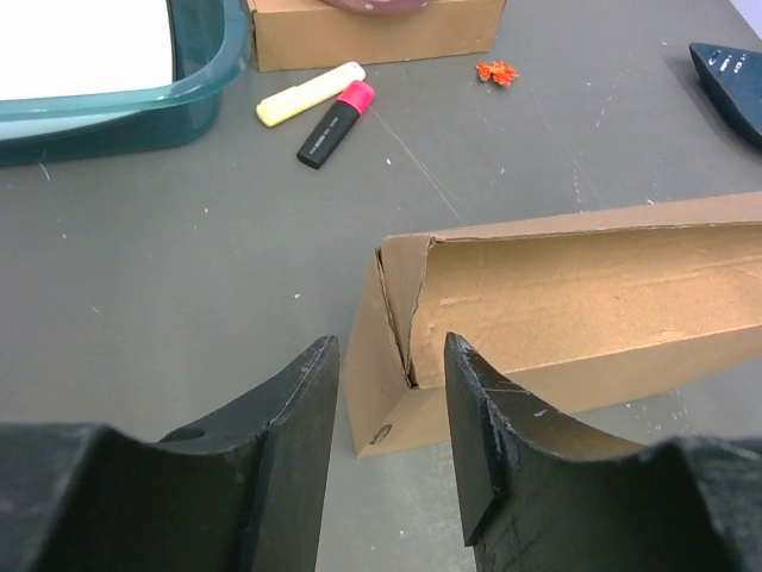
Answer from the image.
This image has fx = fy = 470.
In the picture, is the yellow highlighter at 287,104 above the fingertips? Yes.
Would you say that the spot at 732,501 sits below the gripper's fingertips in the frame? Yes.
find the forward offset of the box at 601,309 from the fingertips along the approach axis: ~36 millimeters.
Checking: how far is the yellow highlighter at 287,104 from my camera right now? ~425 millimeters.
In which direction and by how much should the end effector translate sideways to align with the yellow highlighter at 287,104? 95 millimeters left.
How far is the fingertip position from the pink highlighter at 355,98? ~352 millimeters.
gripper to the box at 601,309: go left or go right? Right.
